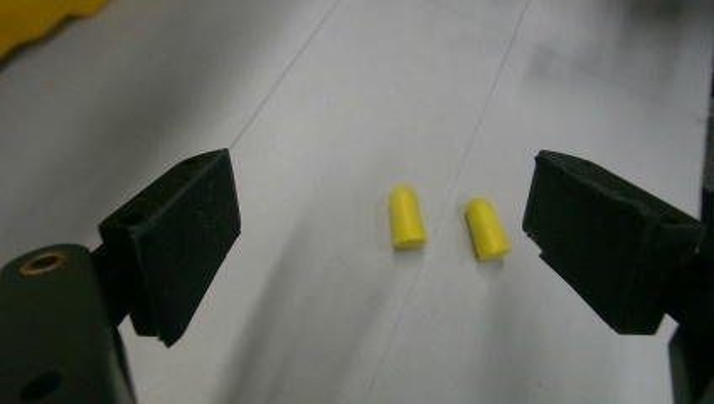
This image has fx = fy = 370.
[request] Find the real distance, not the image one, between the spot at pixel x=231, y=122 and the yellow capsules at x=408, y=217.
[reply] ~8.7cm
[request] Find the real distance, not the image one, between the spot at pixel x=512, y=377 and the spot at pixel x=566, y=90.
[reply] ~14.4cm
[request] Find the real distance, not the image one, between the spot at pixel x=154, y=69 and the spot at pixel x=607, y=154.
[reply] ~21.6cm
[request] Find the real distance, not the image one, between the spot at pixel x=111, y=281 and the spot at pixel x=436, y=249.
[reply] ~11.3cm
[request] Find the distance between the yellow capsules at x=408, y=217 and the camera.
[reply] ~14.0cm
